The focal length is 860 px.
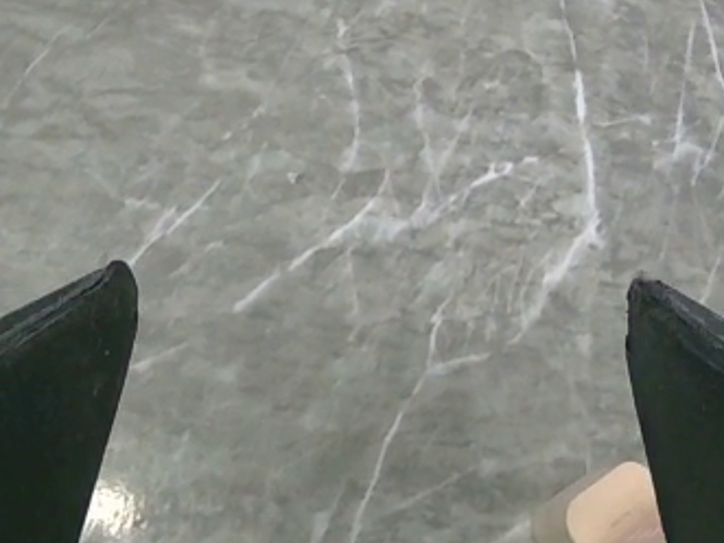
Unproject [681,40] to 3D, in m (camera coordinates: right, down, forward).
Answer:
(0.187, -0.134, 0.479)

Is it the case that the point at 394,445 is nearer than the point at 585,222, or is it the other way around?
the point at 394,445

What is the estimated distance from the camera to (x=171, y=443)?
325 mm

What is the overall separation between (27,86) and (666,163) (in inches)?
12.28

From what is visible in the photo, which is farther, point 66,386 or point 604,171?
point 604,171

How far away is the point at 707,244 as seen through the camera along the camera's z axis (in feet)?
1.406

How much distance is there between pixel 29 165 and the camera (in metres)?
0.348

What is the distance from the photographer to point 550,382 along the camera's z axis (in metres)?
0.376

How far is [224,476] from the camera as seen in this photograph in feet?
1.069

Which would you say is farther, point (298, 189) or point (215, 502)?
point (298, 189)

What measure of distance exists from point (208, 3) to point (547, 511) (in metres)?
0.271

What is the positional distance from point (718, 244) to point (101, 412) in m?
0.369

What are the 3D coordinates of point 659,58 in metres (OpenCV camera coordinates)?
(0.169, -0.121, 0.469)

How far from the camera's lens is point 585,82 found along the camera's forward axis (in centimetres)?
44.6

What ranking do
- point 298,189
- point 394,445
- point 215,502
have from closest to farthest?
point 215,502 < point 394,445 < point 298,189

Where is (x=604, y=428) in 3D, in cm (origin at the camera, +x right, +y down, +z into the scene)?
(10.6, 6.8, 37.4)

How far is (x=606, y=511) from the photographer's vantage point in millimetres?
326

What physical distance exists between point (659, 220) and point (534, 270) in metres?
0.081

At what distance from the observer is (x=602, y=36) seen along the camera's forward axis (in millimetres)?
463

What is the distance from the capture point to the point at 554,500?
35.4cm

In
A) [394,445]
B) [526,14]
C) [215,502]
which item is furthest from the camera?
[526,14]

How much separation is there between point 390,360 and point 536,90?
169 mm

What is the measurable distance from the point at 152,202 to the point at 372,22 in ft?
0.485
